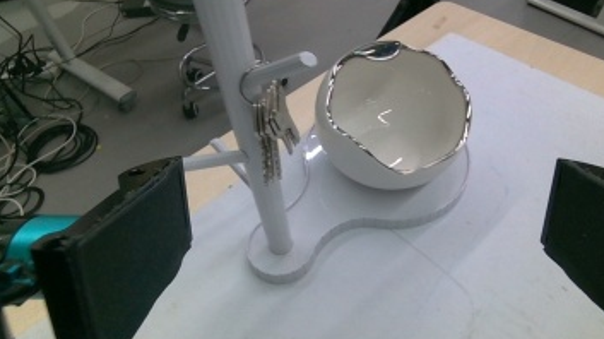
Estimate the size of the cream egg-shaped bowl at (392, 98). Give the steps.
True span ≈ 12.5 cm
Edges: (337, 62), (444, 169)
Apparent span = √((444 − 337)² + (169 − 62)²) = 151 px
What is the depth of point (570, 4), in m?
1.77
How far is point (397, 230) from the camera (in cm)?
33.6
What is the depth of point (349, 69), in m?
0.32
